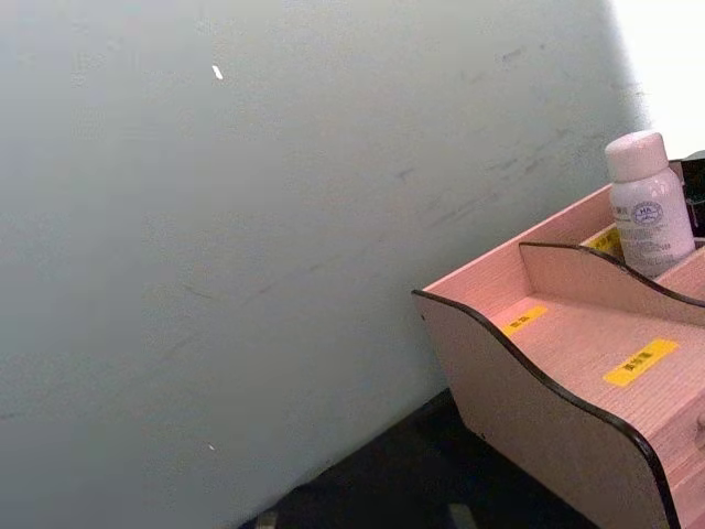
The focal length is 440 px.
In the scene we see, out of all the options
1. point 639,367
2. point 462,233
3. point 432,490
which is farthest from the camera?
point 462,233

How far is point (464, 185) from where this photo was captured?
503mm

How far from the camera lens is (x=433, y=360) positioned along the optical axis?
1.712 feet

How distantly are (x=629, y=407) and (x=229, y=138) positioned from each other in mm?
396

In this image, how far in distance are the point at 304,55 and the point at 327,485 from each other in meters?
0.445

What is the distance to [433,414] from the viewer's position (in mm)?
503

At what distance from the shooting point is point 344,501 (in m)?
0.443

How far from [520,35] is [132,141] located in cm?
43.9

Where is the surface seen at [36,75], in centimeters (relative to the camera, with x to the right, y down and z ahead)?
(-25.8, -14.8, 35.0)

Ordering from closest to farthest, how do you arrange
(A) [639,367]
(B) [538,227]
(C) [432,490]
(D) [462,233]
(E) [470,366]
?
(A) [639,367], (E) [470,366], (C) [432,490], (B) [538,227], (D) [462,233]

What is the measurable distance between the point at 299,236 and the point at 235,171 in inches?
3.48

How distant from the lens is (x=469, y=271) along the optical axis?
44.2 centimetres

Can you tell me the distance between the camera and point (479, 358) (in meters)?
0.364

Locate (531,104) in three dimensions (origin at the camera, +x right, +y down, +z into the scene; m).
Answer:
(0.214, -0.186, 0.523)

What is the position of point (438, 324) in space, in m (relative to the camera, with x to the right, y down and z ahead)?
(0.078, 0.061, 0.400)

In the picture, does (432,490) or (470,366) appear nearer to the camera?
(470,366)

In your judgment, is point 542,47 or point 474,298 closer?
point 474,298

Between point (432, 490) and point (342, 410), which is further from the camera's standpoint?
point (342, 410)

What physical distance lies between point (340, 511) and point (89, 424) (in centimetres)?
25.5

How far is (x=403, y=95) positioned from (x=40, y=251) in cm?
37.4

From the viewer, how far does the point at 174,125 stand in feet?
1.276

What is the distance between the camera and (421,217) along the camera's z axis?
0.488 meters

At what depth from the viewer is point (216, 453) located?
0.444m
